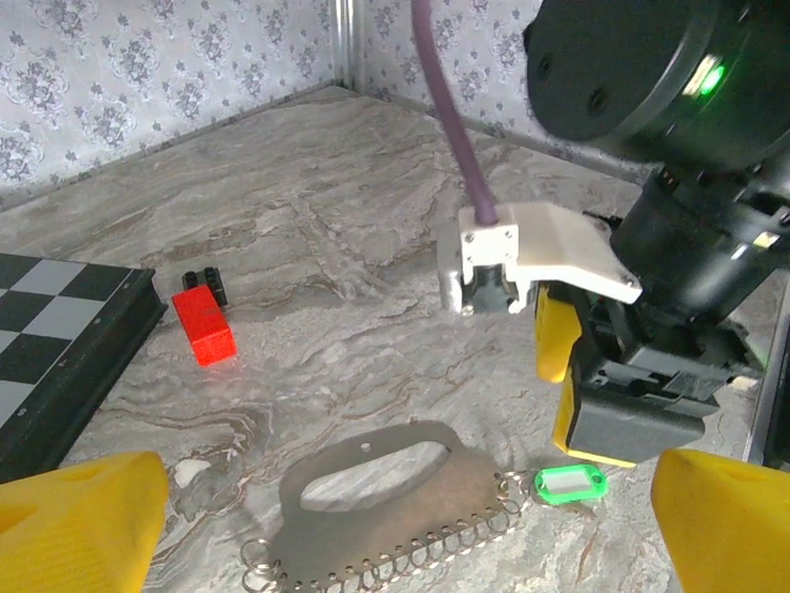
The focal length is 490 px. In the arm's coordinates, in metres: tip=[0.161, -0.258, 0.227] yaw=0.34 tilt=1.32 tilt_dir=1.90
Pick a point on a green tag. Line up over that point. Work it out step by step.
Green tag: pixel (570, 483)
Going straight down, the gripper lands: below the image
Offset right in the image ≈ 0.116 m
Offset up in the image ≈ 0.115 m
Image right, in the arm's axes = (cos(yaw), sin(yaw)) = (cos(0.34), sin(0.34)) = (0.943, 0.333)
Image up, in the arm's axes = (-sin(yaw), cos(yaw)) = (-0.333, 0.943)
Move = offset right * image right + offset up * image up = 0.116 * (0.943, 0.333) + 0.115 * (-0.333, 0.943) = (0.071, 0.147) m
Target = tip + move = (0.161, -0.258) + (0.071, 0.147) = (0.232, -0.111) m
Distance to move = sqrt(0.071^2 + 0.147^2) = 0.163 m
Lined up already (within 0.02 m)? 0.163 >= 0.02, so no
